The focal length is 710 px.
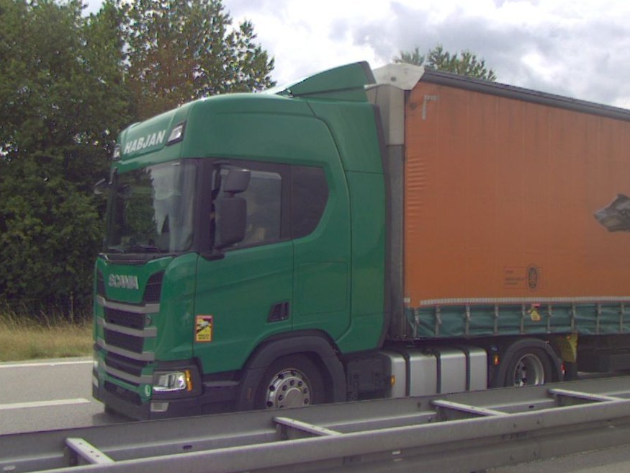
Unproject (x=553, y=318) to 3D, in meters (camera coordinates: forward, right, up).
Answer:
(9.99, 3.11, -1.06)

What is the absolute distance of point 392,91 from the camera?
27.9ft

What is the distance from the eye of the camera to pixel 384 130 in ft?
27.0

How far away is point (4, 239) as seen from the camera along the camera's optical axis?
95.0 ft

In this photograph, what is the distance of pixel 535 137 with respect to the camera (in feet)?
32.0

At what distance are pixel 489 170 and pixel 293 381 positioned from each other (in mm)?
3735

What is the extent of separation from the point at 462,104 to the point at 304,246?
2834 millimetres

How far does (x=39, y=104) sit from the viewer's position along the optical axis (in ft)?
91.0

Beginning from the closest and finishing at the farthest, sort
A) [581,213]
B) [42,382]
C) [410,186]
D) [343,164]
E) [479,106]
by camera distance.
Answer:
[343,164]
[410,186]
[479,106]
[42,382]
[581,213]

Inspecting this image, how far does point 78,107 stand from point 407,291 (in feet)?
78.8

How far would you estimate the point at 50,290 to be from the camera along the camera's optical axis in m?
27.9

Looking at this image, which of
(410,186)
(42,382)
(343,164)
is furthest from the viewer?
(42,382)

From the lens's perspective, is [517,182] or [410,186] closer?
[410,186]

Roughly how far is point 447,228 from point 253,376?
293cm

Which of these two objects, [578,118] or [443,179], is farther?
[578,118]

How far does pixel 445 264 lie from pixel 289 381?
2.56 metres

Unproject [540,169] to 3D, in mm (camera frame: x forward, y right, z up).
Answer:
(9773, 2852, 826)

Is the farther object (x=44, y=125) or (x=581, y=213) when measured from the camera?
(x=44, y=125)

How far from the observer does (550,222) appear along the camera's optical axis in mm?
9947

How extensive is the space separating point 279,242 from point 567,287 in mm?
4584

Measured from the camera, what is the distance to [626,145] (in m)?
11.1

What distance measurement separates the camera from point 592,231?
415 inches

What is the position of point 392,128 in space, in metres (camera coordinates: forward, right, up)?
(8.34, 0.84, 1.17)
